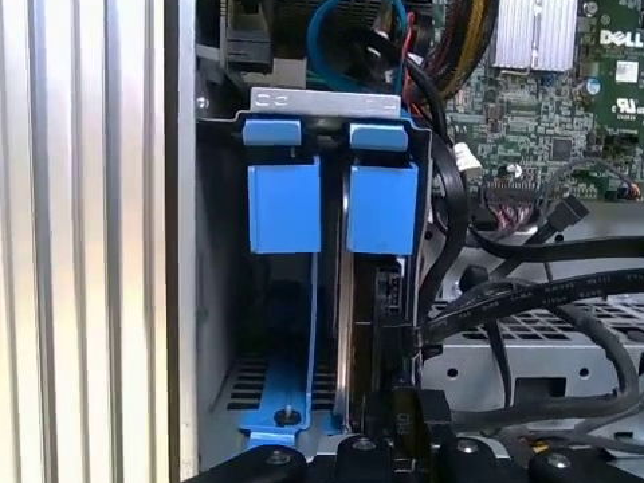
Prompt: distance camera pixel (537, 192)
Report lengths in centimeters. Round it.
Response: It's about 29 cm away.

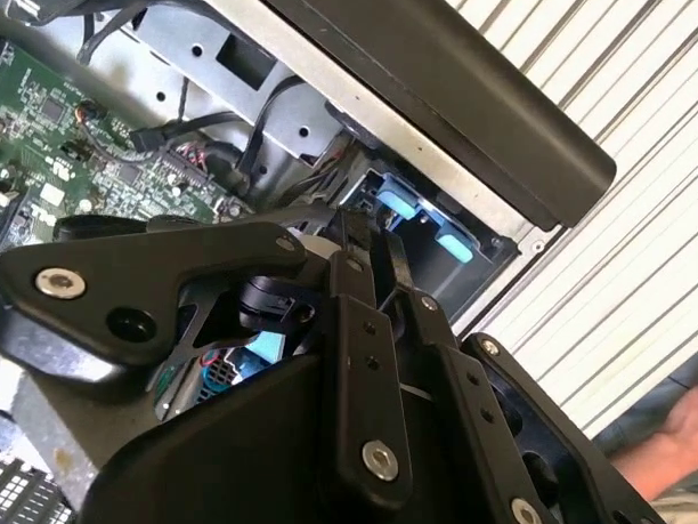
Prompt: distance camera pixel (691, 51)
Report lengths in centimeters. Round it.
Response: It's about 30 cm away.

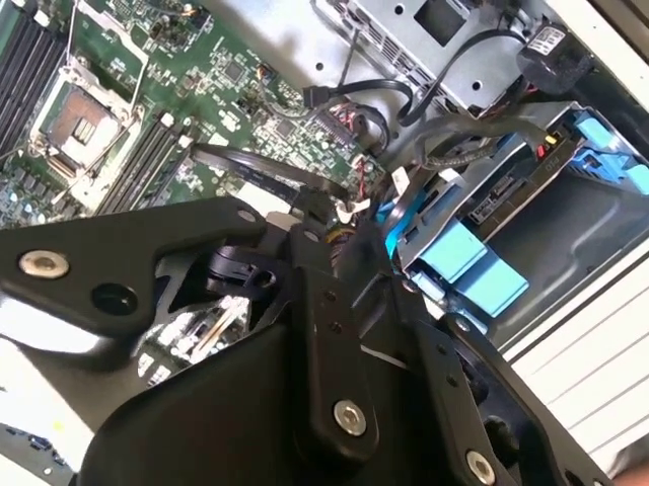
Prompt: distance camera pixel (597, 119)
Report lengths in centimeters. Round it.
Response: It's about 18 cm away.

